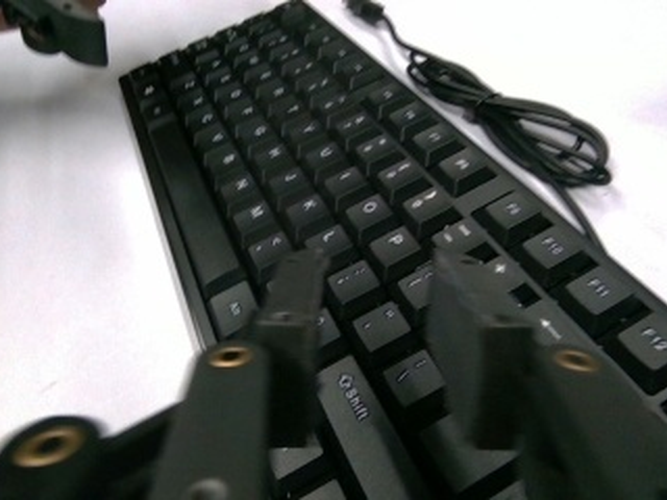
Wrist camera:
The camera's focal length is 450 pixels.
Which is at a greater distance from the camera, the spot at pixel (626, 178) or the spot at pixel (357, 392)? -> The spot at pixel (626, 178).
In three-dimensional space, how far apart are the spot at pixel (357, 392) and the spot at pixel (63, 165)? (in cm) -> 22.3 centimeters.
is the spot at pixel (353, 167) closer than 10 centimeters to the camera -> No.
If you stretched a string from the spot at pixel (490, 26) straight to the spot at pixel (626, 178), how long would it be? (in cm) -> 13.9 centimeters.
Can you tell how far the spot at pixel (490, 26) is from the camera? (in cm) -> 27.0 centimeters.
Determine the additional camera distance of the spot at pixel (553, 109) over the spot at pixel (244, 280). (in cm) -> 3.6 centimeters.
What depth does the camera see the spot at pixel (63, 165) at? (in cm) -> 25.5 centimeters.
